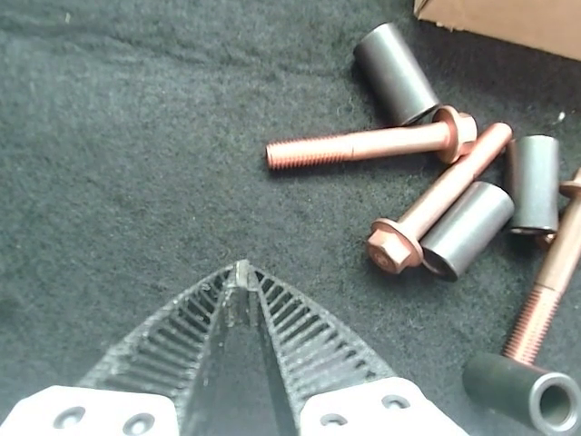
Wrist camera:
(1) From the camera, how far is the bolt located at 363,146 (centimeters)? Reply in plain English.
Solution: In camera coordinates, the bolt located at 363,146 has a depth of 14.7 cm.
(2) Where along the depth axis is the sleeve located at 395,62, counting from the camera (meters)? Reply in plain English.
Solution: In this image, the depth of the sleeve located at 395,62 is roughly 0.148 m.
